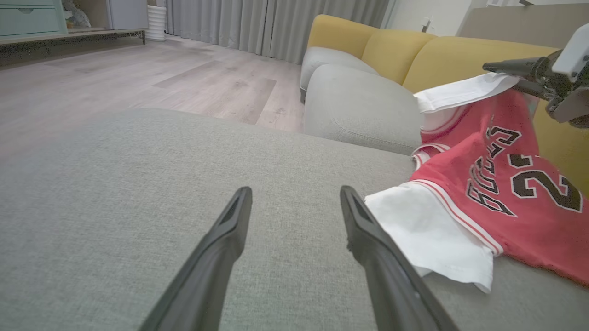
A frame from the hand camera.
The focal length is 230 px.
Prompt: So which is further, the spot at pixel (179,56) or the spot at pixel (264,305)? Answer in a sentence.
Response: The spot at pixel (179,56) is further away.

Prompt: Please verify whether the lens is less than 0.84 ft from the spot at pixel (392,158).
Response: No.

Prompt: camera to the spot at pixel (276,54) distance pls
Answer in a sentence.
Response: It's about 10.7 ft away.

